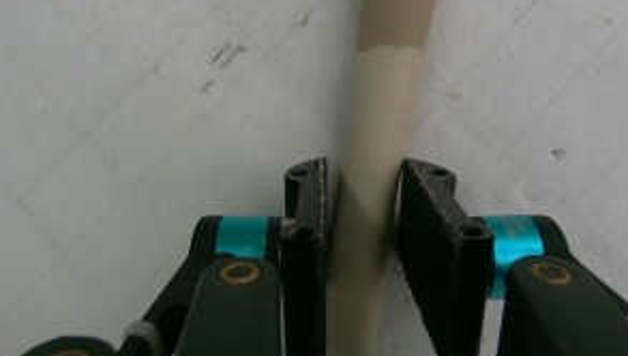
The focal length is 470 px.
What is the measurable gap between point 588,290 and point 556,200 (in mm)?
49

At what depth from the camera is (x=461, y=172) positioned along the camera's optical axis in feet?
0.356

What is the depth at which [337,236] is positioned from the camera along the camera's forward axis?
0.091 metres

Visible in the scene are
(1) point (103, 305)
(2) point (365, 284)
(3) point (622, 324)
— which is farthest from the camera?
(1) point (103, 305)

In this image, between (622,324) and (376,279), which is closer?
(622,324)

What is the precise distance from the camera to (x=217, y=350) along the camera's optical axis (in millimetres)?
53

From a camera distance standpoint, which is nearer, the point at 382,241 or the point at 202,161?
the point at 382,241

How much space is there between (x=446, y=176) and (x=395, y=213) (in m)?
0.014

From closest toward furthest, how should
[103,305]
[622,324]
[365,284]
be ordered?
[622,324] → [365,284] → [103,305]

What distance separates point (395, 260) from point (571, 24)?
0.239 ft

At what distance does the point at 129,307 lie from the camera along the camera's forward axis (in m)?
0.111

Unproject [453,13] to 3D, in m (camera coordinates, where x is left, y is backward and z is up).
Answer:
(-0.034, -0.115, 0.041)

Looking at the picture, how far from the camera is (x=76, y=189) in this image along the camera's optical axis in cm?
11.7

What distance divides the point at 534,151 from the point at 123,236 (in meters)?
0.100

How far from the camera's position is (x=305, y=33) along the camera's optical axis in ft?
0.386

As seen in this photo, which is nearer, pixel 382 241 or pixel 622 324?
pixel 622 324

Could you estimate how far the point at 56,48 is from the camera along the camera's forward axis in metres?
0.124

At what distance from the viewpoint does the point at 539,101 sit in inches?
4.32

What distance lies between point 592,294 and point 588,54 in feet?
0.239

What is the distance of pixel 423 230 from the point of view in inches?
3.15

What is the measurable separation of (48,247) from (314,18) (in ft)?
0.288

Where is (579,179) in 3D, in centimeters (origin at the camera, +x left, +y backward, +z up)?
(-6.1, -10.6, 0.0)

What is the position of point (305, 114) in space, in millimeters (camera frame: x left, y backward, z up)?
(2, -114, 15)
